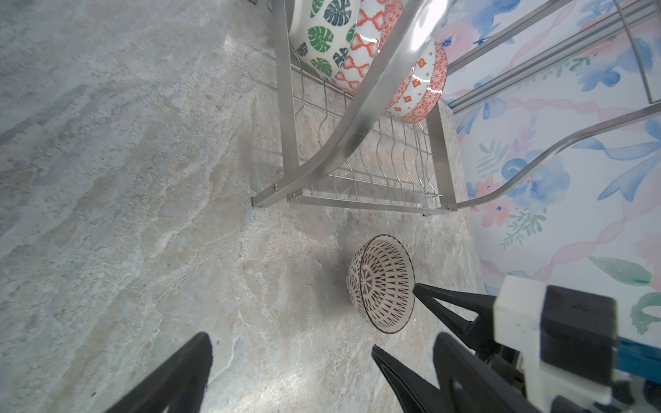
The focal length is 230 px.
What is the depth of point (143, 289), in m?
0.188
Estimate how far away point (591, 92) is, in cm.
56.1
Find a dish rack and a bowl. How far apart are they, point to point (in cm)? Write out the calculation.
Dish rack: pixel (361, 161), depth ≈ 39.9 cm
Bowl: pixel (322, 29), depth ≈ 23.9 cm
Difference in the image plane ≈ 11.6 cm
Depth difference = 39.9 - 23.9 = 16.0 cm
Straight-line distance = √(difference in the image plane² + depth difference²) = √(11.6² + 16.0²) = 19.8 cm
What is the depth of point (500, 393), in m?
0.064
